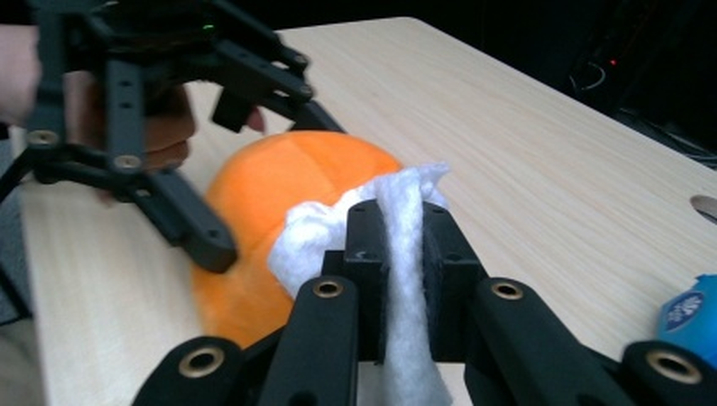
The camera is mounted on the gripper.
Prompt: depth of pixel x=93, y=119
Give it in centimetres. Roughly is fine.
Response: About 15 cm

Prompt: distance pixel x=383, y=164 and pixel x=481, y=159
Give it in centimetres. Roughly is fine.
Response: About 25 cm

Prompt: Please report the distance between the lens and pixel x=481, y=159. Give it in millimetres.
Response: About 369 mm

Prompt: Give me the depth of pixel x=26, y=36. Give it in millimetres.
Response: About 175 mm

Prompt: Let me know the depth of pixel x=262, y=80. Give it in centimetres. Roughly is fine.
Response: About 17 cm

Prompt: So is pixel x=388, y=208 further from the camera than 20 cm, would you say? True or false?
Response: False

